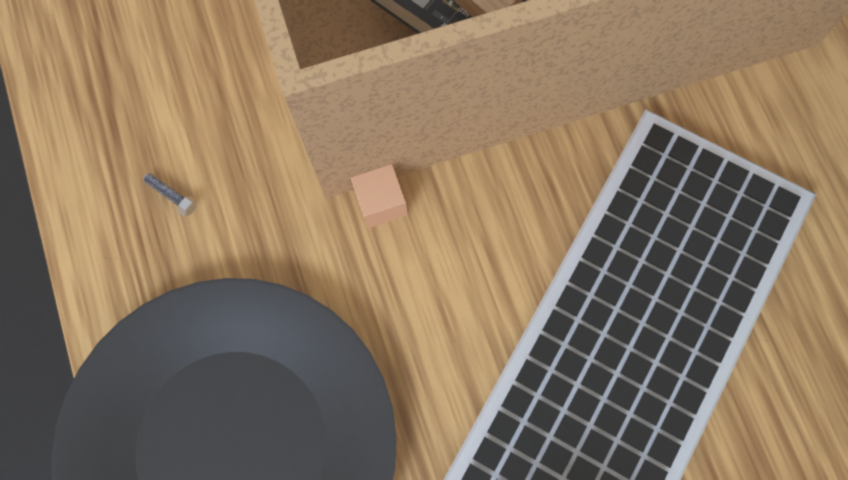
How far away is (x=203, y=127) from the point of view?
0.624 m

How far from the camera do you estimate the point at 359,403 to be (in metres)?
0.555

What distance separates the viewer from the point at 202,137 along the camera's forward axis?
622mm

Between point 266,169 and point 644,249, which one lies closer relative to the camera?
point 644,249

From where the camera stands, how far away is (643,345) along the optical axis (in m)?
0.559

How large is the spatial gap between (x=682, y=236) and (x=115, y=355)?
38.6cm

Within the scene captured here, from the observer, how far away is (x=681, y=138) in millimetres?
597

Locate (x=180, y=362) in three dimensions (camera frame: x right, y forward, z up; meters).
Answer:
(-0.163, 0.574, -0.082)

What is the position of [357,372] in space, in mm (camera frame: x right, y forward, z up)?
(-43, 558, -86)

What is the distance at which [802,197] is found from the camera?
0.587 m

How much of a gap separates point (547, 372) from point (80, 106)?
1.274ft

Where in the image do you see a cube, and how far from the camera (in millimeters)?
(379,196), 576 millimeters

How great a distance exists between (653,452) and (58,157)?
461 millimetres

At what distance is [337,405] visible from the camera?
561 millimetres

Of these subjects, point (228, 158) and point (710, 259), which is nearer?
point (710, 259)

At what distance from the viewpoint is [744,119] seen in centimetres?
61.8

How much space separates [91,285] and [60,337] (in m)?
0.886
